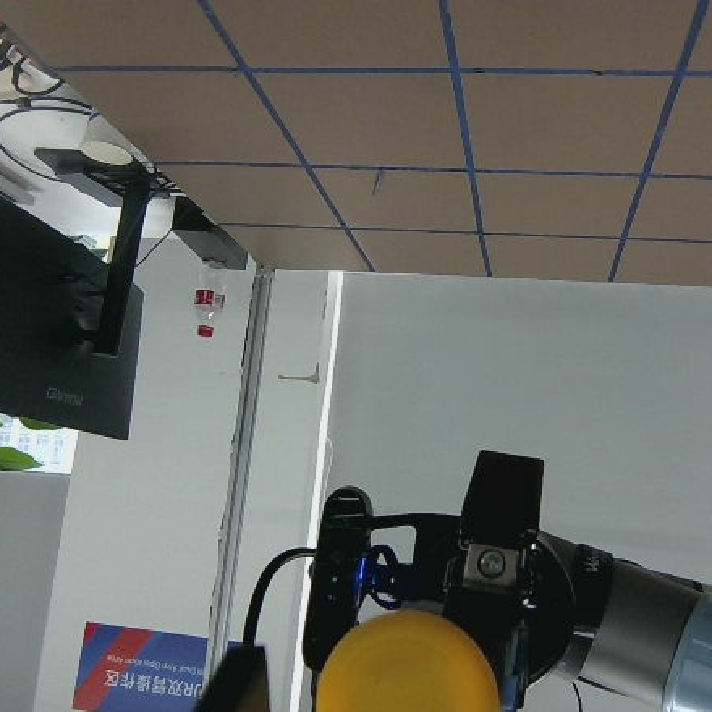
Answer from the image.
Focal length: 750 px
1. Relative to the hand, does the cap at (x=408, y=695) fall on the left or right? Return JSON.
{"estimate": "left"}
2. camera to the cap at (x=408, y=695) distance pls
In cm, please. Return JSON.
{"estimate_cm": 16.5}
